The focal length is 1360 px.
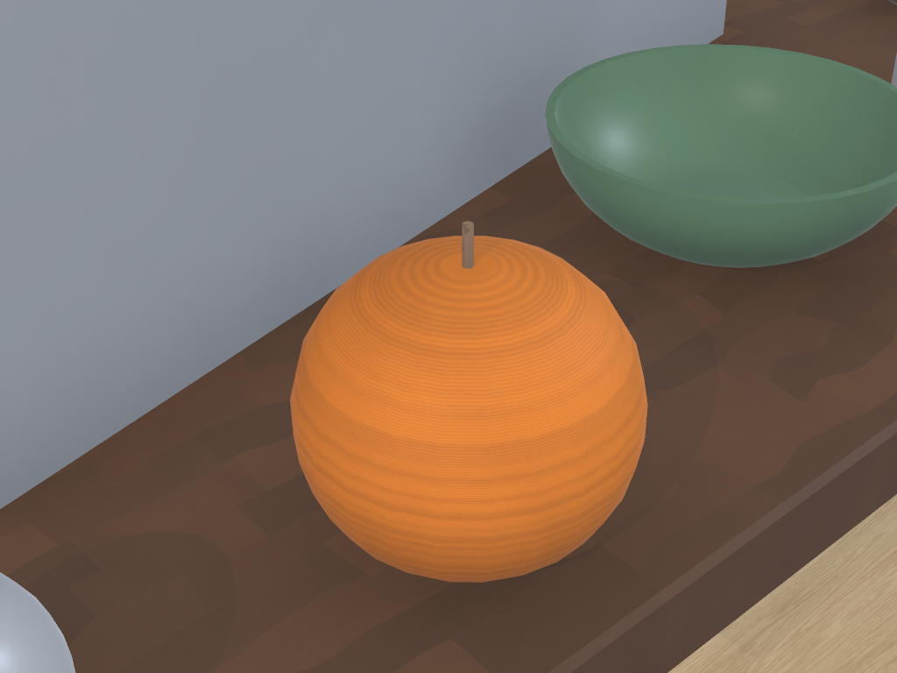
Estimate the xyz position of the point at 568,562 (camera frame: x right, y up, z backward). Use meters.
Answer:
(0.029, -0.054, -0.325)

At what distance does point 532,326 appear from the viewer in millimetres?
282

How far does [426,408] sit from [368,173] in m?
0.165

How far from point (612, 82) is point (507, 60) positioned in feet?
0.131

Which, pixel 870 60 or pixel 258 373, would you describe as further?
pixel 870 60

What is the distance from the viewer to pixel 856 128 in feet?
1.539

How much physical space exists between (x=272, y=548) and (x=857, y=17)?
0.423 meters

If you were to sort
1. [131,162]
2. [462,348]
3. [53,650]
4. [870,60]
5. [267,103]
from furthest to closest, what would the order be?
[870,60] > [267,103] > [131,162] > [462,348] > [53,650]

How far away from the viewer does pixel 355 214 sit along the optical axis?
426mm

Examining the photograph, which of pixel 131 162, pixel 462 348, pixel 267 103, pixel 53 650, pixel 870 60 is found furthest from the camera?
pixel 870 60

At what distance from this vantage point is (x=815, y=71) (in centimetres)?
47.9

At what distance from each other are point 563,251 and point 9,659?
254mm

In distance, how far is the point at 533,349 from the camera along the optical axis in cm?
27.9

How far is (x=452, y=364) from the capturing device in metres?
0.276

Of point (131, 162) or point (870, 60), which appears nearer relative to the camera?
point (131, 162)

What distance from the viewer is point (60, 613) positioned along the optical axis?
0.313 m

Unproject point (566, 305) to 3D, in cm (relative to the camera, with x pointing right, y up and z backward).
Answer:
(2.5, 0.7, -28.9)

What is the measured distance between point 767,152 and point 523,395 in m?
0.245

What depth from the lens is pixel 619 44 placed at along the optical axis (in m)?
0.533

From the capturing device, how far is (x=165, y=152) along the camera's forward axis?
35.0 cm

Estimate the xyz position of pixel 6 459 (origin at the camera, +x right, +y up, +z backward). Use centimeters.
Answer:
(-11.0, -3.1, -34.0)

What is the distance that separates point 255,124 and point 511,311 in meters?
0.125
